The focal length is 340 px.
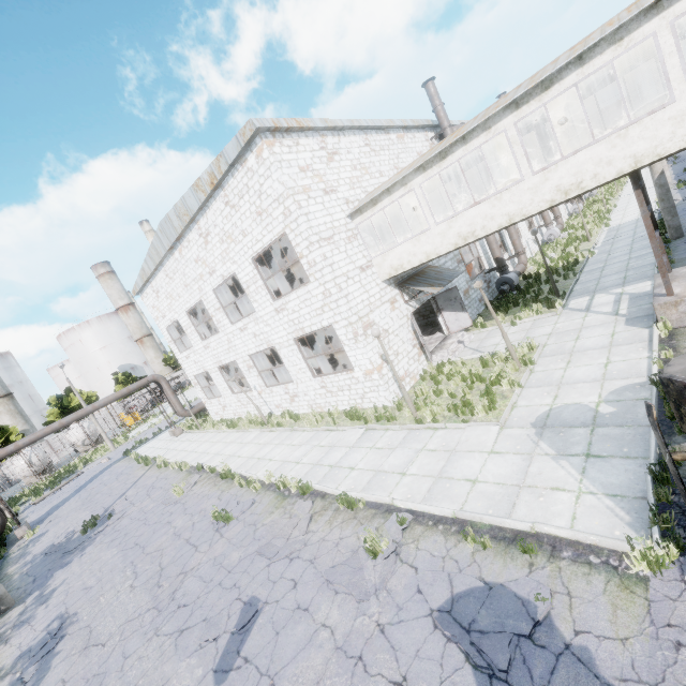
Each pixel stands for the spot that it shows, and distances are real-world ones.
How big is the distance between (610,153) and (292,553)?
12603 millimetres

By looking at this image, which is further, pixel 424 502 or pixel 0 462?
pixel 0 462

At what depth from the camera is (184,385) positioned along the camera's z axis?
6919 cm

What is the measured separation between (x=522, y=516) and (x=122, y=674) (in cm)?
885

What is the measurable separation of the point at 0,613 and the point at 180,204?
17.5 metres

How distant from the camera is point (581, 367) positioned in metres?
9.94

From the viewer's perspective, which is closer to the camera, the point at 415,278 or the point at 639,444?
the point at 639,444

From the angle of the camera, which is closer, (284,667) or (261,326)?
(284,667)

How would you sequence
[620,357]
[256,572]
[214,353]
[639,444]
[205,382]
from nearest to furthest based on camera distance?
[639,444] < [256,572] < [620,357] < [214,353] < [205,382]

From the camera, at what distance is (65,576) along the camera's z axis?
13.1 meters

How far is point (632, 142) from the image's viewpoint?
824 cm

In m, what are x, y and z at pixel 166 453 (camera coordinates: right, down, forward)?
(-12.33, 7.76, 23.98)

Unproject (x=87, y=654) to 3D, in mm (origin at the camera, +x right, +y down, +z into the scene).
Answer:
(-6213, 7567, 8336)

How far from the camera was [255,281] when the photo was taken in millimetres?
15664

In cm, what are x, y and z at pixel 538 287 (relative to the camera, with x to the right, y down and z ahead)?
(1011, -285, 1773)

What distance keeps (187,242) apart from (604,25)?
17.6 metres

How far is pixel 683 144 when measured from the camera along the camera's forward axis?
777cm

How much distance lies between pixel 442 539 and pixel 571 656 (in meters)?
2.61

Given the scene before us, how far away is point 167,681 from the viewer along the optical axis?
6.55m

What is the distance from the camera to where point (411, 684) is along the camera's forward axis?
468cm

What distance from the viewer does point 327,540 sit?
26.6ft

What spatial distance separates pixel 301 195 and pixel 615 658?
13.3m

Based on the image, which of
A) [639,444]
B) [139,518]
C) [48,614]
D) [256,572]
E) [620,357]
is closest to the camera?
[639,444]
